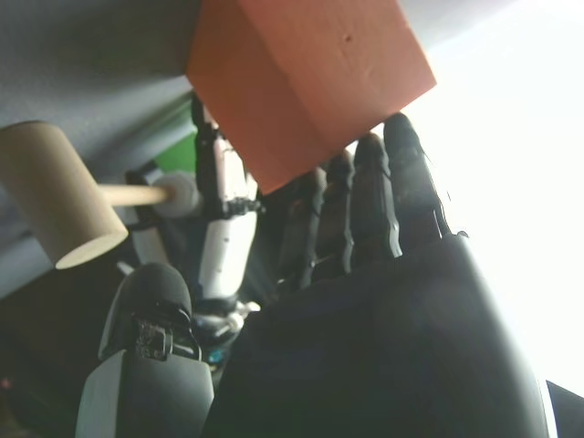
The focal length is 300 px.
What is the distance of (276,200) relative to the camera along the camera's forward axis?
2.674 ft

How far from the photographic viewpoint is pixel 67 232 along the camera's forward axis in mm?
148

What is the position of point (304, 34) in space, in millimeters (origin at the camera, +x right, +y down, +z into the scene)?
(-4, -90, 136)

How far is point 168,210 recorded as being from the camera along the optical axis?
0.28 m

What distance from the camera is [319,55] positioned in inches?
5.45

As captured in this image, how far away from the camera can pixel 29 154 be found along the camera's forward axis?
14.6 centimetres

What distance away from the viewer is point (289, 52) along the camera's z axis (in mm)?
136

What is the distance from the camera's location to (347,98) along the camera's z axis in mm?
144

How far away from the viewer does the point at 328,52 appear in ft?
0.46

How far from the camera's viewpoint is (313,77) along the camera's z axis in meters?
0.14

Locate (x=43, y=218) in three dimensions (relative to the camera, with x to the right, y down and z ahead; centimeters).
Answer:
(-13.3, -0.7, 14.6)
